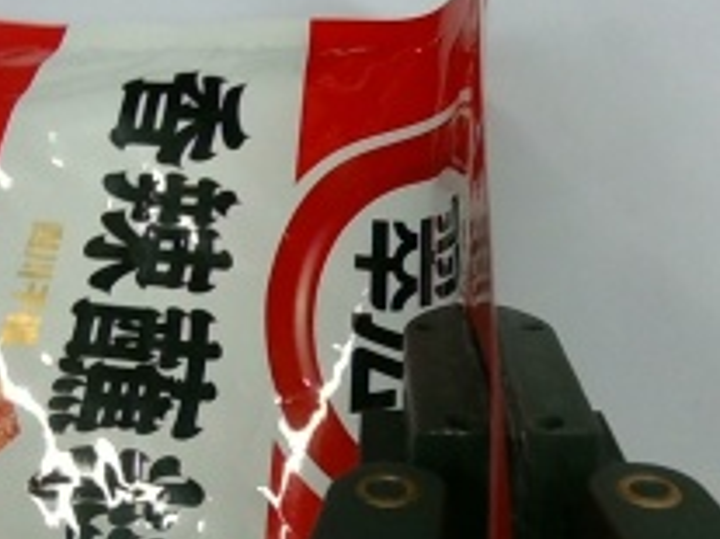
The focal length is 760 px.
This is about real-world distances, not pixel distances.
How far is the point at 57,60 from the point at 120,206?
0.05 meters

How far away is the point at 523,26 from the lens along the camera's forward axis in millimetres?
201

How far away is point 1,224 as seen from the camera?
0.529 ft

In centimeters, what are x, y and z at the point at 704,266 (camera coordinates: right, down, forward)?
(7.9, -0.1, 16.8)

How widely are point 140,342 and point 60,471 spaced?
28 mm

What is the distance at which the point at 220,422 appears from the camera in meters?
0.14

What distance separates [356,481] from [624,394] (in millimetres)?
96

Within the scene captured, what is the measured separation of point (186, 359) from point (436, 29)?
0.11m

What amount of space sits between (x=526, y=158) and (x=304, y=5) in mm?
71

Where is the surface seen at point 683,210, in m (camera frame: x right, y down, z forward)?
(0.077, -0.014, 0.175)

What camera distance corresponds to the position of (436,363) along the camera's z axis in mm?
94

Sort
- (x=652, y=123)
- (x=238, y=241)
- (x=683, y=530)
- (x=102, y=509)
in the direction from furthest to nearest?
(x=652, y=123)
(x=238, y=241)
(x=102, y=509)
(x=683, y=530)

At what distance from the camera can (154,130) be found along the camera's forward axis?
17.5 centimetres

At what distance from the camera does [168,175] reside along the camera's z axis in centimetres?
16.9

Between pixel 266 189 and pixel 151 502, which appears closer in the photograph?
pixel 151 502

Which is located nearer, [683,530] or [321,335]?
[683,530]

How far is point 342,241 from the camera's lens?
0.538ft

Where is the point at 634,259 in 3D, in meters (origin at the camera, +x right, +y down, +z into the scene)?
(0.062, -0.002, 0.168)

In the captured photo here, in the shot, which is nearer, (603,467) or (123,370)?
(603,467)

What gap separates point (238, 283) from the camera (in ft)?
0.52

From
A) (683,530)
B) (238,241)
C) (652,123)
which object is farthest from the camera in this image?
(652,123)

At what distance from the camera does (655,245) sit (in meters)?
0.17

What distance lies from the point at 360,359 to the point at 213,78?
80 mm
